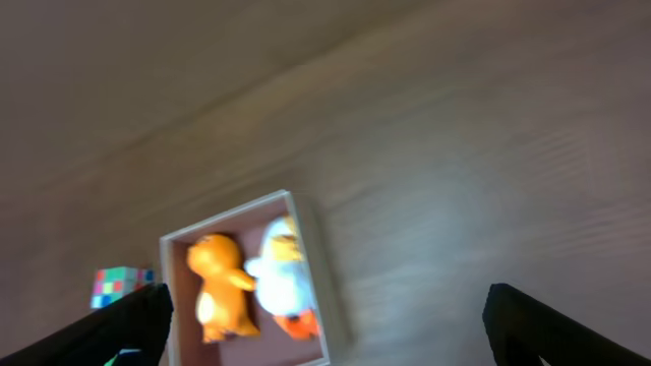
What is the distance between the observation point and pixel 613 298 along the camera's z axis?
33.8cm

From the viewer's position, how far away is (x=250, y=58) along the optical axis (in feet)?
1.777

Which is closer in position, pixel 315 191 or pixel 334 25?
pixel 315 191

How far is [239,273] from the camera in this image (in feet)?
1.439

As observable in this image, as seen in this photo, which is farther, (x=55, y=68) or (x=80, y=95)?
(x=80, y=95)

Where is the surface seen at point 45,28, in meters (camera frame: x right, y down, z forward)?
(-0.348, -0.192, 0.410)

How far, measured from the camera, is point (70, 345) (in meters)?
0.061

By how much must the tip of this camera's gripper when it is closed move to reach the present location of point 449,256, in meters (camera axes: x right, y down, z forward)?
(0.155, 0.057, 0.307)

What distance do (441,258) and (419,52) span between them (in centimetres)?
30.5

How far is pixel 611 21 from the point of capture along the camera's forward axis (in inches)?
16.38

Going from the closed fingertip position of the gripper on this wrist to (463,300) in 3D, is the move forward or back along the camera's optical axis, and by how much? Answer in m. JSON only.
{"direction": "forward", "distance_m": 0.288}

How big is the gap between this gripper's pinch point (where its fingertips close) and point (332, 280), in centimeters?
35.8

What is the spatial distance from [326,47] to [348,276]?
0.374 meters

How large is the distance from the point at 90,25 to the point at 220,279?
368mm

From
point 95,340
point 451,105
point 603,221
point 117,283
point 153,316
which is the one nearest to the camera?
point 95,340

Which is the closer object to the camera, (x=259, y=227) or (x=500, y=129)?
(x=500, y=129)

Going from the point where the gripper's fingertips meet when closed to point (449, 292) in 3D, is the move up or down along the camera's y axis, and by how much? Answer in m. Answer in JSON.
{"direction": "down", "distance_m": 0.097}

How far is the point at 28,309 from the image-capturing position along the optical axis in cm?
61.7

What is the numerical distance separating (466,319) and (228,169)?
410mm

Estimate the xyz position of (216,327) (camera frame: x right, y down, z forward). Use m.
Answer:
(-0.132, 0.182, 0.408)

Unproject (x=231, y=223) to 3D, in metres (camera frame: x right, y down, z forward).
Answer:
(-0.124, 0.057, 0.450)

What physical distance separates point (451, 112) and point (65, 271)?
0.729m

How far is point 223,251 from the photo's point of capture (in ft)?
1.484

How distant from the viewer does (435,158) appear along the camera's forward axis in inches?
17.41

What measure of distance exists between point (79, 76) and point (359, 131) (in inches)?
16.71

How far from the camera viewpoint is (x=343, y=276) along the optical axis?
1.438 ft

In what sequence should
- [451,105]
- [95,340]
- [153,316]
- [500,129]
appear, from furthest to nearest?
[451,105] → [500,129] → [153,316] → [95,340]
